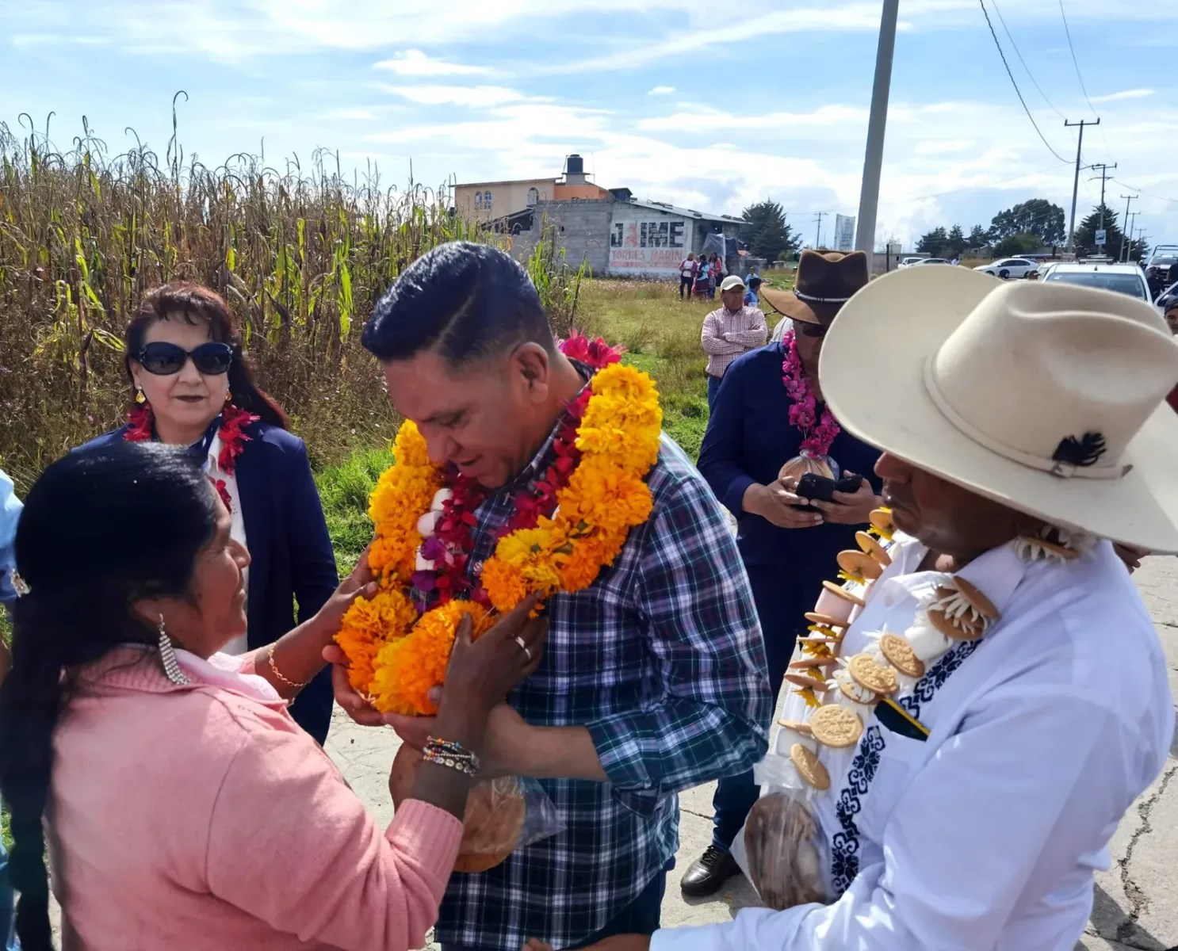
- What's the camera depth reading for the red flower garland at <523, 502> (m)?
- About 1.36 metres.
